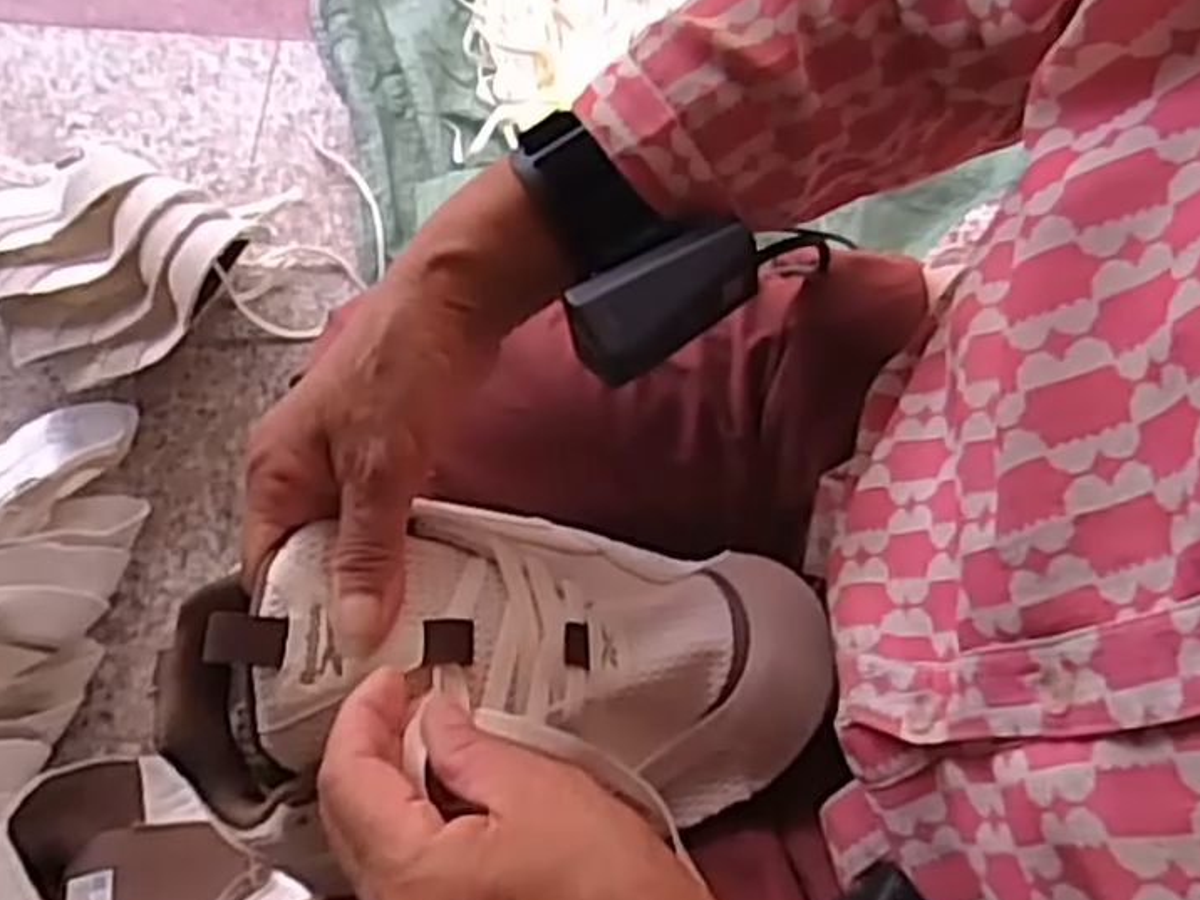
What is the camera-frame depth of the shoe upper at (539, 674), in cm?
41.6
